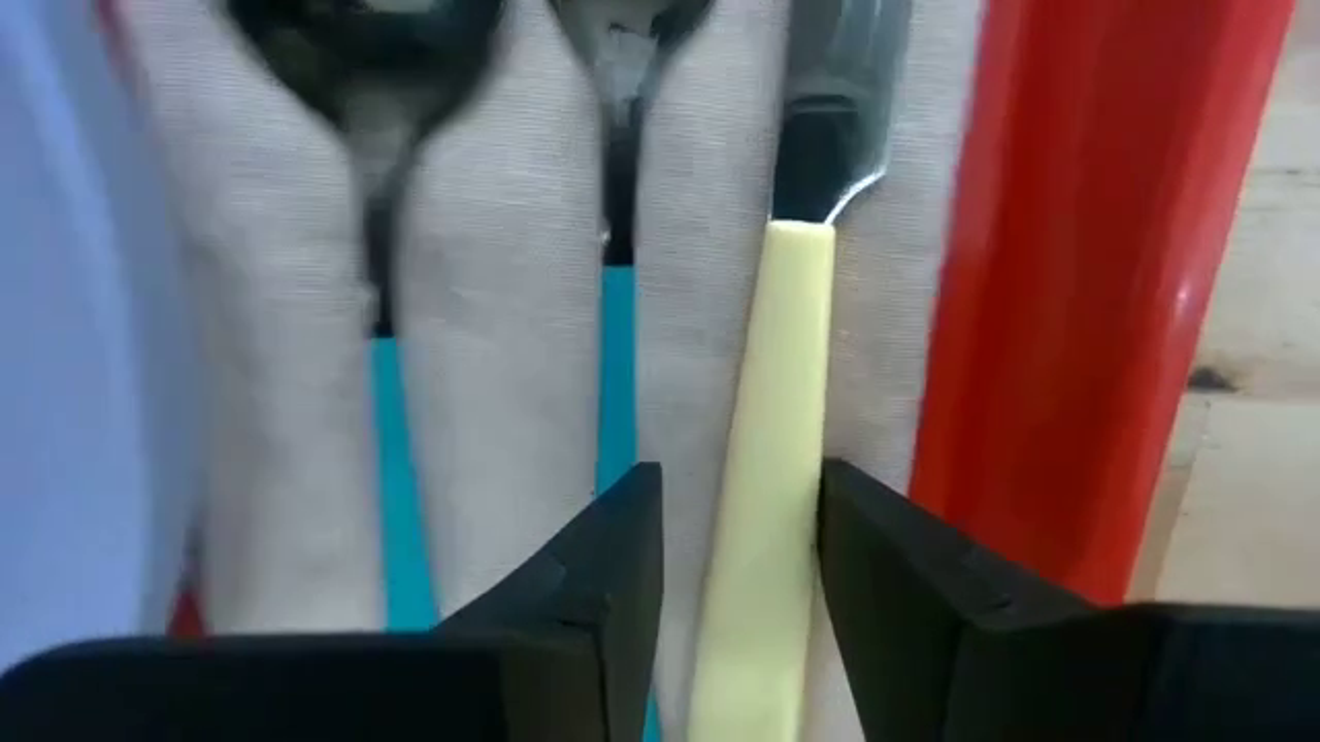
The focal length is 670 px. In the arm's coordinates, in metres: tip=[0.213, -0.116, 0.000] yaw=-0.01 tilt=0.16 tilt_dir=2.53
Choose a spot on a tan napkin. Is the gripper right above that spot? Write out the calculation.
Tan napkin: pixel (508, 330)
Where the gripper would land: (737, 487)
Offset right in the image ~ -0.038 m
Offset up in the image ~ 0.025 m
Image right, in the arm's axes = (cos(yaw), sin(yaw)) = (cos(-0.01), sin(-0.01)) = (1.000, -0.010)
Image up, in the arm's axes = (-sin(yaw), cos(yaw)) = (0.010, 1.000)
Move = offset right * image right + offset up * image up = -0.038 * (1.000, -0.010) + 0.025 * (0.010, 1.000) = (-0.038, 0.025) m
Target = tip + move = (0.213, -0.116) + (-0.038, 0.025) = (0.175, -0.091) m
Distance to move = sqrt((-0.038)**2 + 0.025**2) = 0.045 m
Lined up (within 0.02 m)? 0.045 >= 0.02, so no
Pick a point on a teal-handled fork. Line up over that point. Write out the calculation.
Teal-handled fork: pixel (613, 372)
Where the gripper would land: (737, 487)
Offset right in the image ~ -0.020 m
Offset up in the image ~ 0.018 m
Image right, in the arm's axes = (cos(yaw), sin(yaw)) = (cos(-0.01), sin(-0.01)) = (1.000, -0.010)
Image up, in the arm's axes = (-sin(yaw), cos(yaw)) = (0.010, 1.000)
Move = offset right * image right + offset up * image up = -0.020 * (1.000, -0.010) + 0.018 * (0.010, 1.000) = (-0.020, 0.018) m
Target = tip + move = (0.213, -0.116) + (-0.020, 0.018) = (0.193, -0.098) m
Distance to move = sqrt((-0.020)**2 + 0.018**2) = 0.027 m
Lined up before moving (within 0.02 m)? 0.027 >= 0.02, so no
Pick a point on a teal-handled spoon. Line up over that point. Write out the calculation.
Teal-handled spoon: pixel (386, 413)
Where the gripper would land: (737, 487)
Offset right in the image ~ -0.060 m
Offset up in the image ~ 0.009 m
Image right, in the arm's axes = (cos(yaw), sin(yaw)) = (cos(-0.01), sin(-0.01)) = (1.000, -0.010)
Image up, in the arm's axes = (-sin(yaw), cos(yaw)) = (0.010, 1.000)
Move = offset right * image right + offset up * image up = -0.060 * (1.000, -0.010) + 0.009 * (0.010, 1.000) = (-0.060, 0.010) m
Target = tip + move = (0.213, -0.116) + (-0.060, 0.010) = (0.153, -0.106) m
Distance to move = sqrt((-0.060)**2 + 0.010**2) = 0.061 m
Lined up before moving (within 0.02 m)? 0.061 >= 0.02, so no
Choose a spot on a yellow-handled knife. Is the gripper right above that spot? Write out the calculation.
Yellow-handled knife: pixel (778, 392)
Where the gripper would land: (737, 487)
Offset right in the image ~ 0.006 m
Offset up in the image ~ 0.018 m
Image right, in the arm's axes = (cos(yaw), sin(yaw)) = (cos(-0.01), sin(-0.01)) = (1.000, -0.010)
Image up, in the arm's axes = (-sin(yaw), cos(yaw)) = (0.010, 1.000)
Move = offset right * image right + offset up * image up = 0.006 * (1.000, -0.010) + 0.018 * (0.010, 1.000) = (0.006, 0.018) m
Target = tip + move = (0.213, -0.116) + (0.006, 0.018) = (0.219, -0.098) m
Distance to move = sqrt(0.006**2 + 0.018**2) = 0.019 m
Lined up (within 0.02 m)? 0.019 < 0.02, so yes
